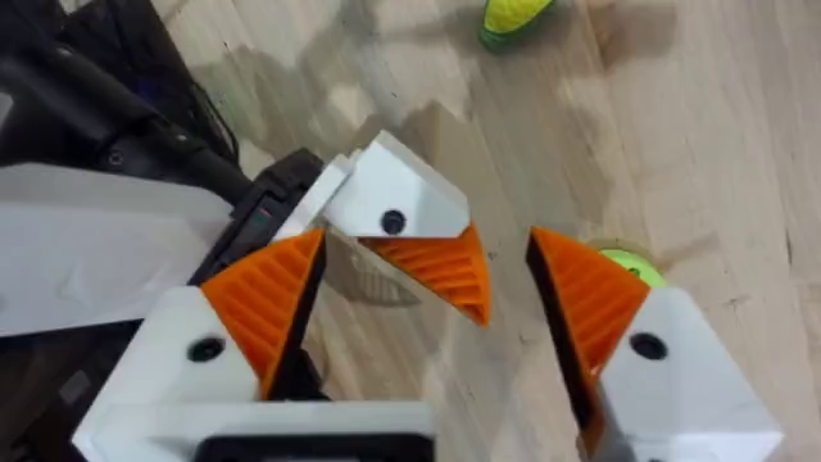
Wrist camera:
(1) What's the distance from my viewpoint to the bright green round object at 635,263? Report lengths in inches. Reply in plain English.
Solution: The depth is 13.9 inches.
